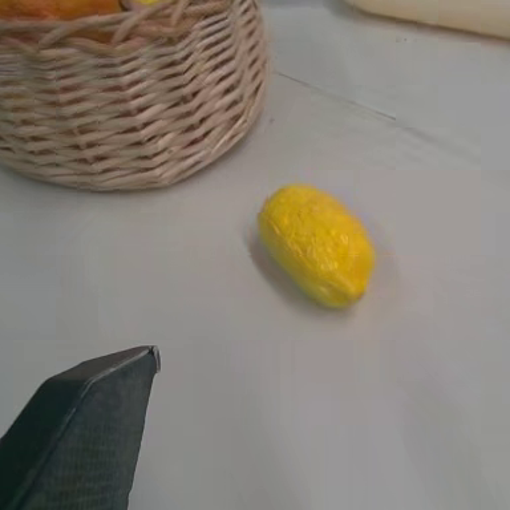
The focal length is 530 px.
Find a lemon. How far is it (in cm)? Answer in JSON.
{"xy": [315, 243], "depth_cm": 25.0}
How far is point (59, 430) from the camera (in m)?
0.064
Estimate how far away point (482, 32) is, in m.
0.469
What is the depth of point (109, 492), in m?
0.078
